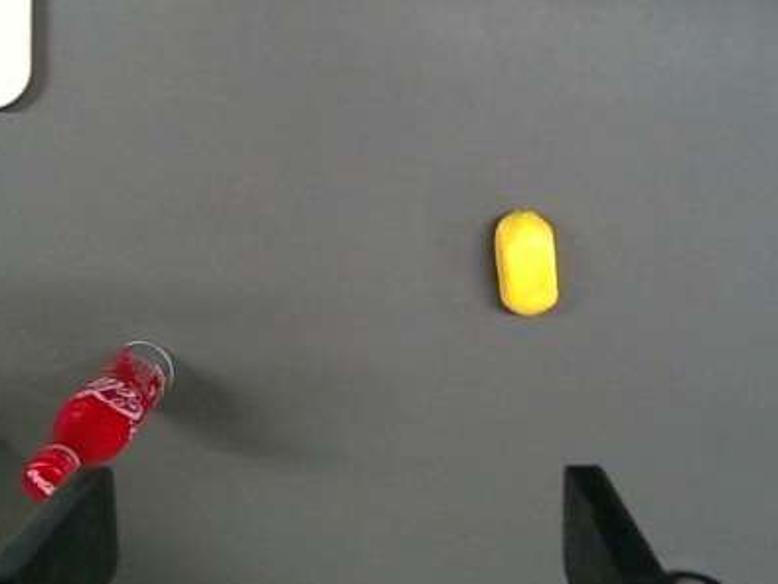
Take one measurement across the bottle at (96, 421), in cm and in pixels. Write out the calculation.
Real size: about 4.8 cm
Edge pixels: (72, 397), (121, 446)
Size in the image = sqrt((121 - 72)^2 + (446 - 397)^2) = 69 px
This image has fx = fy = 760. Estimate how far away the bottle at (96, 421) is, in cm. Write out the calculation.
Depth = focal length * real size / size in the image = 760 * 4.8 / 69 = 52.9 cm
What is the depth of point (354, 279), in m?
0.63
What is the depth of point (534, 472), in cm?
65.6
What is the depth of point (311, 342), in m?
0.64
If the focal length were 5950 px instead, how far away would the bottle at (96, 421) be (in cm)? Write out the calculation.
Depth = focal length * real size / size in the image = 5950 * 4.8 / 69 = 413.9 cm
